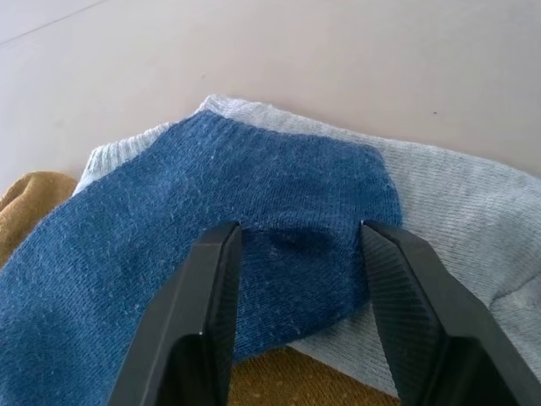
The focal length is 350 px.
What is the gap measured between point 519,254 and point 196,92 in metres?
0.14

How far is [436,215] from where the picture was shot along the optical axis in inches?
3.89

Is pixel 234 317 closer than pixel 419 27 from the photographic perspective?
Yes

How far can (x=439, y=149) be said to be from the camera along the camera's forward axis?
0.11 m

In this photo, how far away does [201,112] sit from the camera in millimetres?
143

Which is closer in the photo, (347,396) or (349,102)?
(347,396)

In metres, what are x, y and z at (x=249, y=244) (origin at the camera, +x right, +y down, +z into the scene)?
(-0.006, 0.012, 0.100)

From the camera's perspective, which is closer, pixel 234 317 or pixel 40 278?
pixel 234 317

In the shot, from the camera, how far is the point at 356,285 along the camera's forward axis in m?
0.10

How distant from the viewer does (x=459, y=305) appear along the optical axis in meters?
0.06

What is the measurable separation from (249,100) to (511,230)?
0.11 metres

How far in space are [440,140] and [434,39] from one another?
0.05 m

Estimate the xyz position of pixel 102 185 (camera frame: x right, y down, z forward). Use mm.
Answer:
(-63, -6, 128)

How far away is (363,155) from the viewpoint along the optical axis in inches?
4.76

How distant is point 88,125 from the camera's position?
0.19 meters

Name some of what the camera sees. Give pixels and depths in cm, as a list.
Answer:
- blue sock (252, 223): 10.4 cm

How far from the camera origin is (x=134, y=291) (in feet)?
0.34

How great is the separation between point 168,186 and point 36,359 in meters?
0.07
